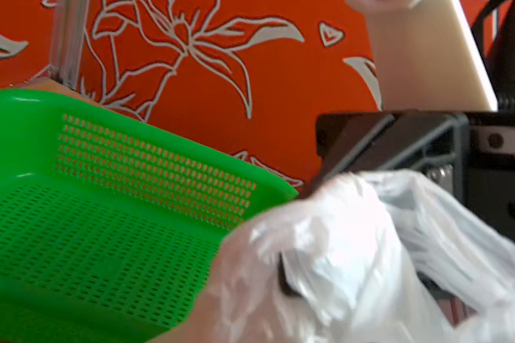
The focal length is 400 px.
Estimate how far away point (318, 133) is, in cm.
19.6
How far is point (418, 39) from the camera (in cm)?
16.1
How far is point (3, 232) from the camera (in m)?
0.402
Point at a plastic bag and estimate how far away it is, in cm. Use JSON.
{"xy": [381, 226], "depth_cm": 11.1}
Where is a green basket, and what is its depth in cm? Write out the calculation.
Pixel: (28, 219)
Edge pixels: (2, 339), (69, 97)
Size in the image = √((69 - 2)² + (339 - 97)²) = 251 px
True size ≈ 25.6 cm
Depth = focal length × true size / size in the image = 400 × 25.6 / 251 = 40.8 cm
